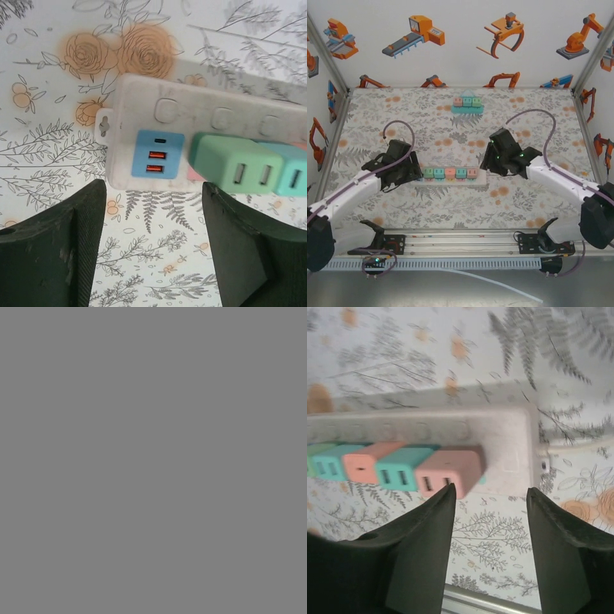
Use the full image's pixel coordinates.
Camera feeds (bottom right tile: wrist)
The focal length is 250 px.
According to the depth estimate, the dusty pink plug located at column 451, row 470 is 18 cm from the camera.
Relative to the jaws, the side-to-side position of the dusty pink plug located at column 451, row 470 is 3 cm left.
